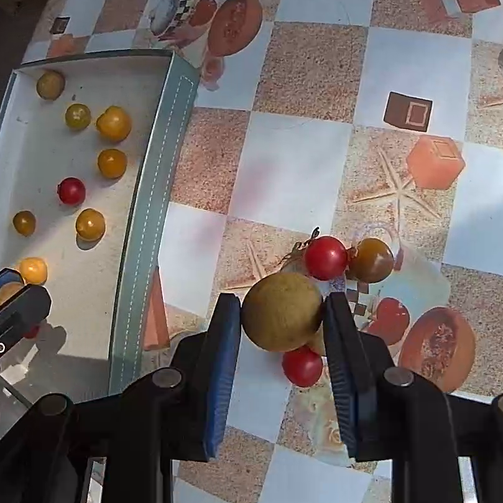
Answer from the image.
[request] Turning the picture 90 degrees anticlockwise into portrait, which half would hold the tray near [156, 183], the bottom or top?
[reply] bottom
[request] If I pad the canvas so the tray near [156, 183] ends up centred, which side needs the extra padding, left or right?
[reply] left
